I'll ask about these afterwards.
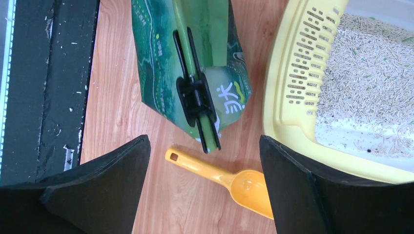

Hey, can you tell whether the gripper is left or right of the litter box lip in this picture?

Left

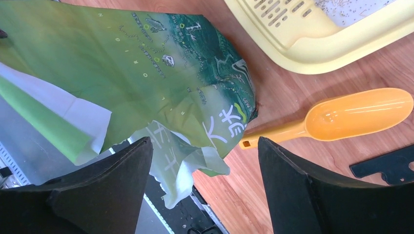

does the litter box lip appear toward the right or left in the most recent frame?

Right

